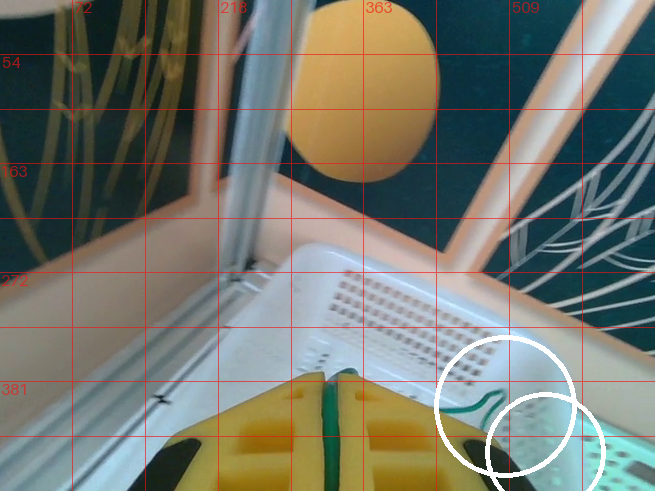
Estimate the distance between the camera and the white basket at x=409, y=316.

40.6 cm

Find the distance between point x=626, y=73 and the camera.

30.8 cm

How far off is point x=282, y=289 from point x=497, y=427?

23.0 cm

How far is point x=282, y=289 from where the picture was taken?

35.0 cm

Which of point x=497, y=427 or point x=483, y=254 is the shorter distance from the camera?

point x=497, y=427

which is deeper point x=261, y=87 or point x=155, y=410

point x=261, y=87

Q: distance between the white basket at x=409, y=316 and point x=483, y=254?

10.2 cm

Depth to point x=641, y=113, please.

31.5 cm

